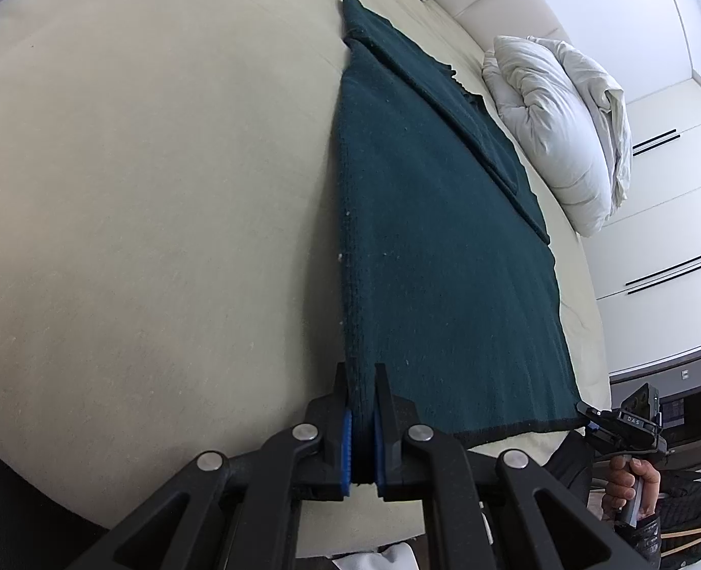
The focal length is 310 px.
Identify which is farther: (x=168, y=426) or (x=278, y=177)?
(x=278, y=177)

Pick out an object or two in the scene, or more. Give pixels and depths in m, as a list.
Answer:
- bunched white duvet (561,126): 0.538 m
- dark teal knitted garment (439,254): 0.190 m
- cream bed cover (154,192): 0.097 m

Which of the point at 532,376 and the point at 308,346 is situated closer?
the point at 308,346

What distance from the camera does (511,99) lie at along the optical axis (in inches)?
26.12

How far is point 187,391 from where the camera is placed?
0.276ft

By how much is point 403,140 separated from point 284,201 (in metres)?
0.123

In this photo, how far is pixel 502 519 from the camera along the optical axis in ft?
0.168

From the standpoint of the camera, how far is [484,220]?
0.262 m

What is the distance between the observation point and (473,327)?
0.194 metres

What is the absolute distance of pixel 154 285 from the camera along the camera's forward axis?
0.088 m

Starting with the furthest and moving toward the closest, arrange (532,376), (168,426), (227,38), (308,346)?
(532,376)
(227,38)
(308,346)
(168,426)

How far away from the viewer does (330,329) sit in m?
0.127

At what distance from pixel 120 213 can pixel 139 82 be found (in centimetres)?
7.5

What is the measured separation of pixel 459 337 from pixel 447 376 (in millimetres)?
29

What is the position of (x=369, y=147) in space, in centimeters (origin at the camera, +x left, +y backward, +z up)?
(-1.1, -17.6, 8.4)

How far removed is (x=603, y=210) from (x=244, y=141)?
104.5 cm

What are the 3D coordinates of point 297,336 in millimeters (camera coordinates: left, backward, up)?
(20, -118, -20)

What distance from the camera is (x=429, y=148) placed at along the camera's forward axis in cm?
23.6
